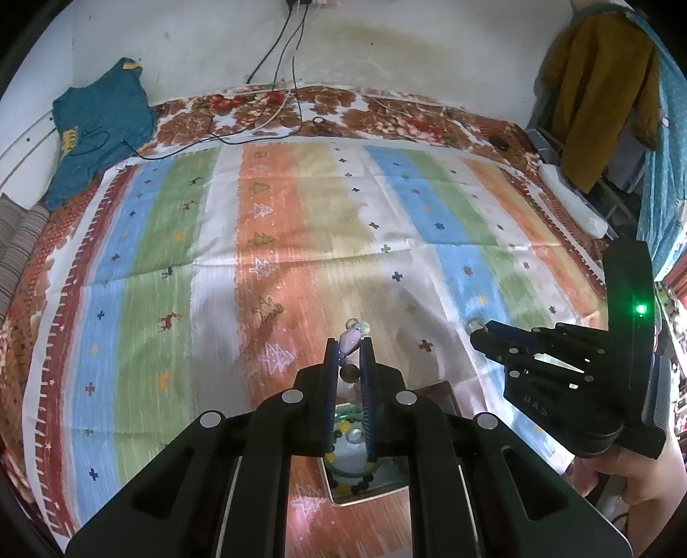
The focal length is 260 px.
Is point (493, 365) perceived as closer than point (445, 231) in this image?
Yes

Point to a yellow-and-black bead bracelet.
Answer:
(339, 429)

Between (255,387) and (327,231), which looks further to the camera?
(327,231)

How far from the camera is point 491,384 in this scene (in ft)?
0.994

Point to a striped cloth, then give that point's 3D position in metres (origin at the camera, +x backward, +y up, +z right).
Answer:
[301, 223], at (-0.427, 0.099, -0.078)

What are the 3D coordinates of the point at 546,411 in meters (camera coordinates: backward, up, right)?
(-0.097, -0.067, 0.104)

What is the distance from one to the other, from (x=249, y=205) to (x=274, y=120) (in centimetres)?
40.5

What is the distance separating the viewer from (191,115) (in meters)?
0.604

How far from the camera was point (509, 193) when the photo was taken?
68.3 cm

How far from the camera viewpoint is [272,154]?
1.788ft

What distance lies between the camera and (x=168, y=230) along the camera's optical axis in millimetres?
367

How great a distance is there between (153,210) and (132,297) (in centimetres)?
19.8

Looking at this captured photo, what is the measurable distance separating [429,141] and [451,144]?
97 millimetres

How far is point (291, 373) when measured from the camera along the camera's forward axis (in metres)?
0.282

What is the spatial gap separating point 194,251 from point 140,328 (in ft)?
0.472

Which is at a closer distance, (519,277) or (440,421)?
(440,421)

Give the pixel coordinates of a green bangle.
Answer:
(344,470)

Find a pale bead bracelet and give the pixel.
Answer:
(350, 339)

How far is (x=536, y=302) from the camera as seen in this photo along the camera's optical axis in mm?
422

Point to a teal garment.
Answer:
[99,125]

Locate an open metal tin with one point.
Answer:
[344, 498]

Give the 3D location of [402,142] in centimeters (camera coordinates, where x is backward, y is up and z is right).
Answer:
(-71.7, 43.0, 16.5)

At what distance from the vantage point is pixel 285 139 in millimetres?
603
